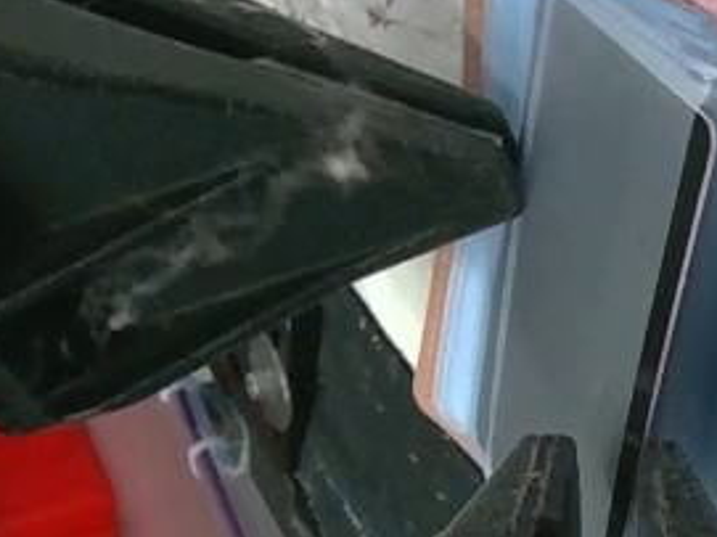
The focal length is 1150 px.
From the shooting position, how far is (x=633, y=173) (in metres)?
0.142

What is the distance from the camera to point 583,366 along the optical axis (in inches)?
6.24

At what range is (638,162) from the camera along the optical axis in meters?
0.140

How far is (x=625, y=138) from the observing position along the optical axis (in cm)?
14.3

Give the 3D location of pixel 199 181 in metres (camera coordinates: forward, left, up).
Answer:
(0.174, 0.021, 0.012)

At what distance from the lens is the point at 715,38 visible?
0.137 metres

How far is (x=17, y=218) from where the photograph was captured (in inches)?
7.06

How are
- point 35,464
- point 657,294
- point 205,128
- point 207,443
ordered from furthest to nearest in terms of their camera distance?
1. point 35,464
2. point 207,443
3. point 205,128
4. point 657,294

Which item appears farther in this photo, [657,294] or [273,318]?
[273,318]

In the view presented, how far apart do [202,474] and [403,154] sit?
1.061 feet

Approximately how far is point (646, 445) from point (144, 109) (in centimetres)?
8.1

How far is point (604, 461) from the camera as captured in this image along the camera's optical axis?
15.2 centimetres

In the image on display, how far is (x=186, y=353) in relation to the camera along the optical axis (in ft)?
0.629

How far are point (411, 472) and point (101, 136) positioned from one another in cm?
14.2

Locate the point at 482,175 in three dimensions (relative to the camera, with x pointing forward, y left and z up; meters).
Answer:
(0.174, -0.019, 0.014)

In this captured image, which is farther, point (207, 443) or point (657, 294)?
point (207, 443)

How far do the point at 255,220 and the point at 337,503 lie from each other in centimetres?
17.5

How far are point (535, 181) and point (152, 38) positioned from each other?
0.056 m

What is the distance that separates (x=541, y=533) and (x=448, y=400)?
0.403 feet

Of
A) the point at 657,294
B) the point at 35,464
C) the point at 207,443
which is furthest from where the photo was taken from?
the point at 35,464

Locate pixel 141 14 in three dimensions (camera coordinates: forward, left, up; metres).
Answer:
(0.175, 0.029, 0.036)

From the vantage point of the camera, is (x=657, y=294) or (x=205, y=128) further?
(x=205, y=128)

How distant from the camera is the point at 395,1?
0.236 meters
